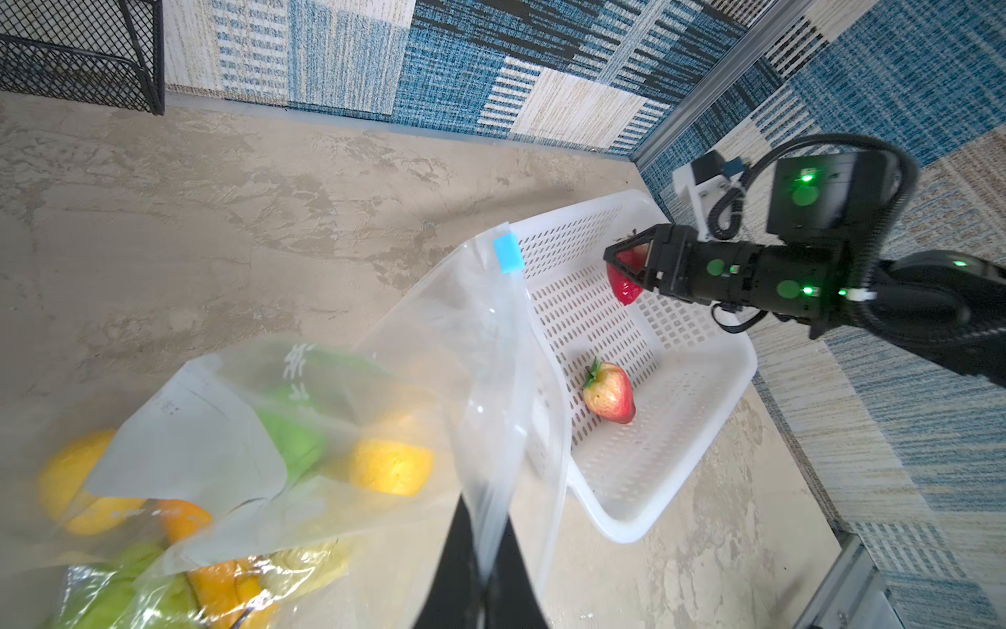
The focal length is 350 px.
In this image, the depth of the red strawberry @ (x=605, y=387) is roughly 39.4 centimeters.
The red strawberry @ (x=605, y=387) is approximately 5.8 centimeters in width.
